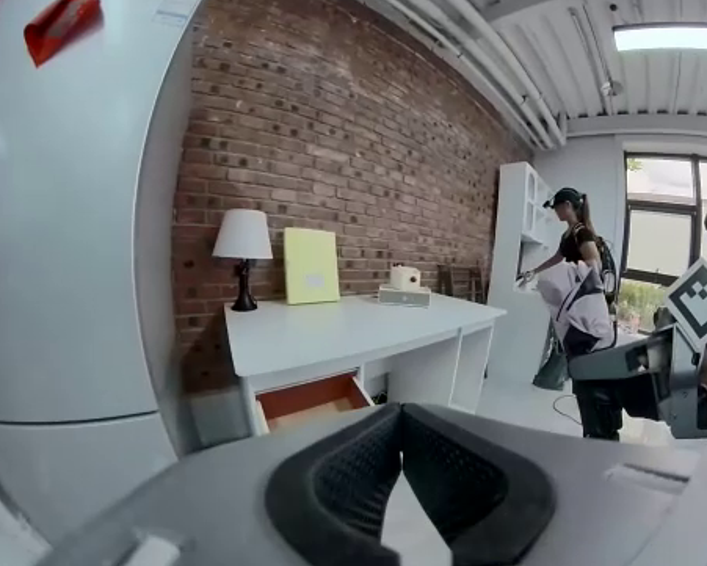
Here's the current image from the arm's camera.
How much deeper does the lamp near x=242, y=239 sit in the image than the drawer near x=309, y=400?
A: 12.2 cm
B: 25.0 cm
C: 17.4 cm
Answer: A
The spot at x=254, y=166: less than 150 cm from camera?
A: No
B: Yes
Answer: B
How far into the scene is the spot at x=474, y=246, counting from the camera?
A: 179.7 cm
B: 99.5 cm
C: 55.1 cm
D: 30.5 cm
Answer: A
